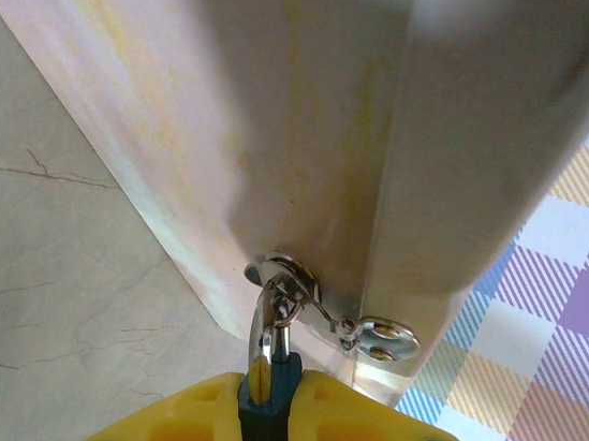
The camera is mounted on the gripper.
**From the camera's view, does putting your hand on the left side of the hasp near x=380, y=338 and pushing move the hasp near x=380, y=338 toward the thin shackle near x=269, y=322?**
No.

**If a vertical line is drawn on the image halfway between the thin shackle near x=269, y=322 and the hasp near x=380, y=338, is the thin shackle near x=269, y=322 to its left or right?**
Left.

